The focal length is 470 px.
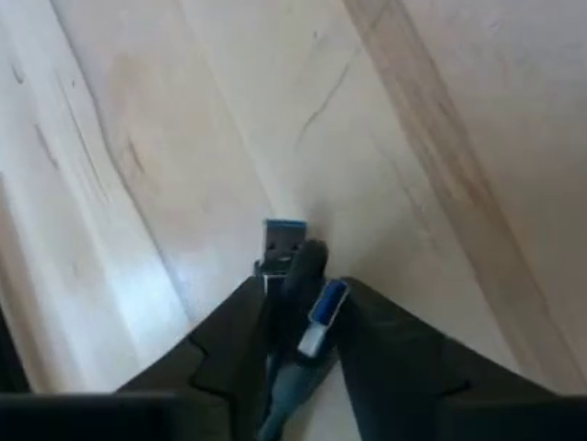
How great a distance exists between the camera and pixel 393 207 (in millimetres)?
125

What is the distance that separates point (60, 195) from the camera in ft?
0.666

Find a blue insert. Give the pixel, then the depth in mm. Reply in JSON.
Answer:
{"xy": [321, 306], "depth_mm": 102}

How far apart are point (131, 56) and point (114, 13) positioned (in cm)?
1.8

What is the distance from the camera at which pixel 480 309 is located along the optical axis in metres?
0.118

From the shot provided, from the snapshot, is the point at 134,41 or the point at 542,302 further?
the point at 134,41

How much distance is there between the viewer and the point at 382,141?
12.3cm

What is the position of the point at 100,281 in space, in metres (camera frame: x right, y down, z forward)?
(-0.083, 0.026, 0.198)

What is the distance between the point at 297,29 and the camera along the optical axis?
13.0cm

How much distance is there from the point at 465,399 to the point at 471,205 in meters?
0.066

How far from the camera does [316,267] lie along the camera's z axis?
0.368 ft

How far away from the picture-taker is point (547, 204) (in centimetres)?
10.7

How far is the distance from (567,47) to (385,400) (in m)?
0.080

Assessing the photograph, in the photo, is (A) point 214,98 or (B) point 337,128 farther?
(A) point 214,98

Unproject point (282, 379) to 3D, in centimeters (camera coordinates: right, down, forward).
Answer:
(-0.3, 3.7, 10.9)

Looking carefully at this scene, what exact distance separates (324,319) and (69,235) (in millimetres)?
151

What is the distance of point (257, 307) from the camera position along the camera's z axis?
0.087 meters

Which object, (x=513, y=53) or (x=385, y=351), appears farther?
(x=513, y=53)
